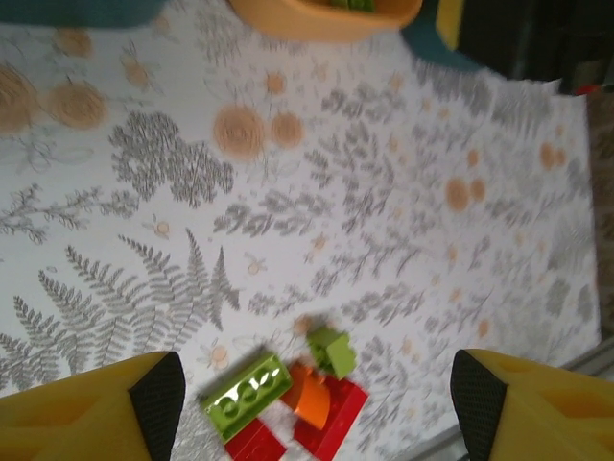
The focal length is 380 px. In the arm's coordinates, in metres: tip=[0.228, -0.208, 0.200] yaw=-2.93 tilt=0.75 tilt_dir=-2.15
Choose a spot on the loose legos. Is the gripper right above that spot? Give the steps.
Loose legos: pixel (317, 423)
Going straight down, the gripper lands at: (162, 295)
Offset right in the picture ≈ 0.105 m
Offset up in the picture ≈ -0.100 m
Picture right, in the arm's axes = (cos(yaw), sin(yaw)) = (cos(-2.93), sin(-2.93)) = (-0.978, -0.210)
Picture up, in the arm's axes = (-sin(yaw), cos(yaw)) = (0.210, -0.978)
Move = offset right × picture right + offset up × picture up = 0.105 × (-0.978, -0.210) + (-0.100) × (0.210, -0.978) = (-0.124, 0.076) m
Goal = tip + move = (0.228, -0.208) + (-0.124, 0.076) = (0.104, -0.132) m
Distance to move = √((-0.124)² + 0.076²) = 0.145 m
Lined up (within 0.02 m)? 0.145 ≥ 0.02, so no
